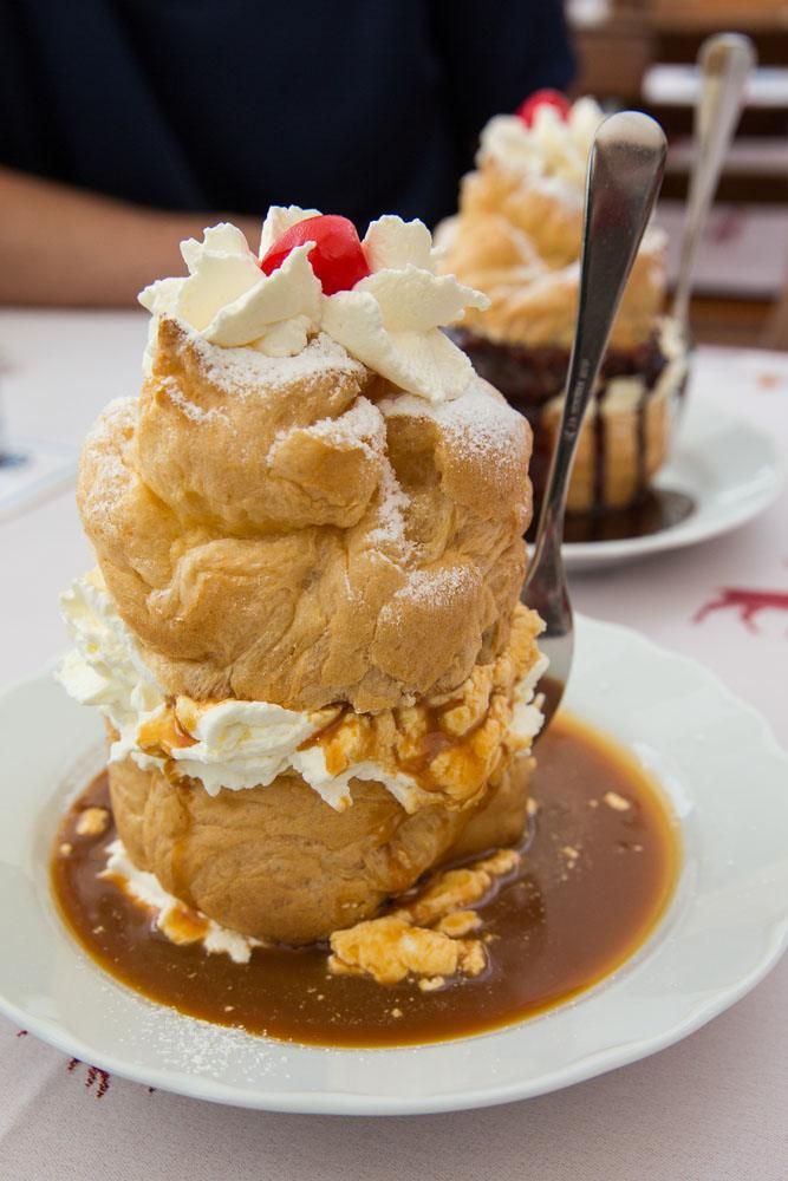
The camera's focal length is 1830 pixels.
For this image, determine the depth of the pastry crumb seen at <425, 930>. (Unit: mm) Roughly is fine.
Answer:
448 mm
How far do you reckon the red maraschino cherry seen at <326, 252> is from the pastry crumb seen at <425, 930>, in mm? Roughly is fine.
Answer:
165 mm
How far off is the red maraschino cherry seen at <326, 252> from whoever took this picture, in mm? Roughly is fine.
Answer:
435 mm
